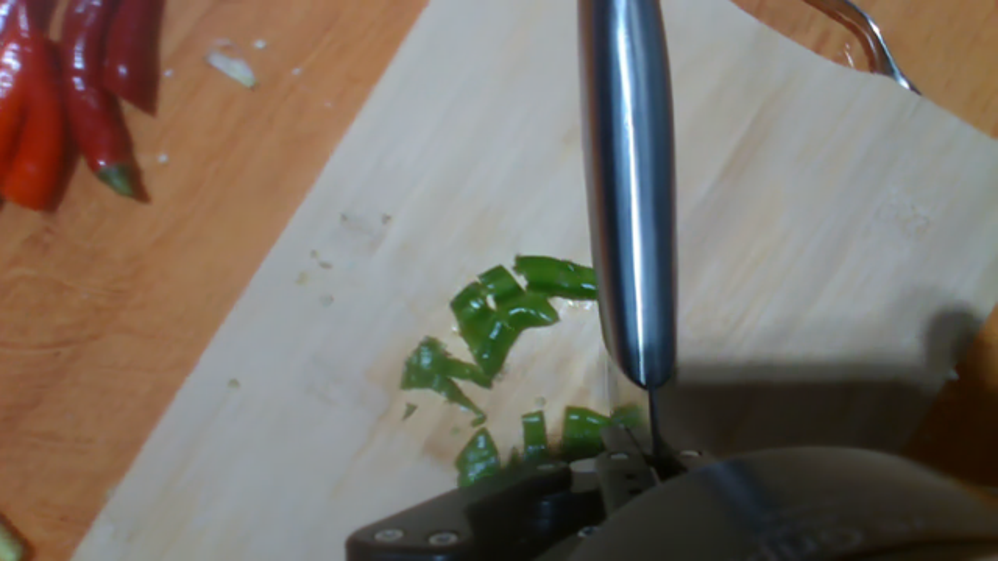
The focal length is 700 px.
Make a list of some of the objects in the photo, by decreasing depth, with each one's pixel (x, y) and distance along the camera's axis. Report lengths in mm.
- red chili pepper: [131, 53]; 289 mm
- red chili pepper: [36, 172]; 288 mm
- red chili pepper: [97, 125]; 288 mm
- red chili pepper: [11, 53]; 280 mm
- chopped green pepper: [426, 368]; 272 mm
- chopped green pepper: [431, 356]; 272 mm
- chopped green pepper: [479, 458]; 269 mm
- chopped green pepper: [499, 282]; 269 mm
- chopped green pepper: [534, 427]; 269 mm
- chopped green pepper: [490, 340]; 269 mm
- chopped green pepper: [582, 427]; 269 mm
- chopped green pepper: [526, 310]; 268 mm
- chopped green pepper: [548, 276]; 268 mm
- wooden cutting board: [831, 215]; 267 mm

